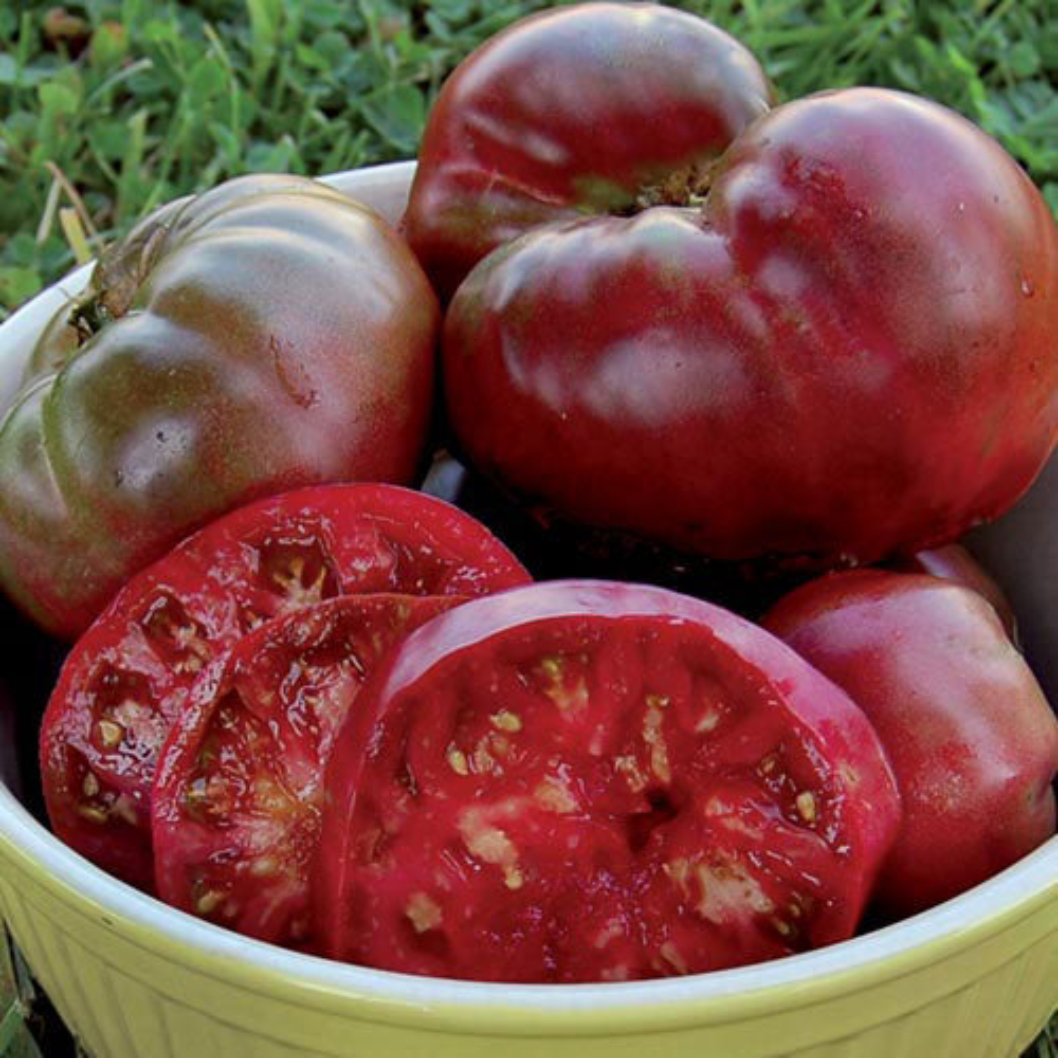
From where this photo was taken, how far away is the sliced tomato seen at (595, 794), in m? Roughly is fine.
approx. 0.50 m
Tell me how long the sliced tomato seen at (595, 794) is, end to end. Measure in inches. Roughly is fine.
approx. 4 in
